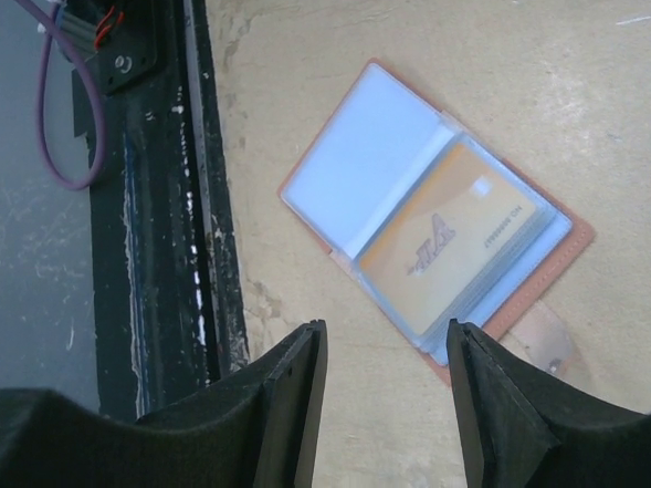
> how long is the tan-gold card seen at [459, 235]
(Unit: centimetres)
8.5cm
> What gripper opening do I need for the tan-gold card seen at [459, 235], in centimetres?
5.7cm
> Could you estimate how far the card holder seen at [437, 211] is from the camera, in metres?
0.244m
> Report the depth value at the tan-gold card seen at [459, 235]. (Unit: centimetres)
23.6cm
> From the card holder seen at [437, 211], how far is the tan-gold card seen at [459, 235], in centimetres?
1.7cm
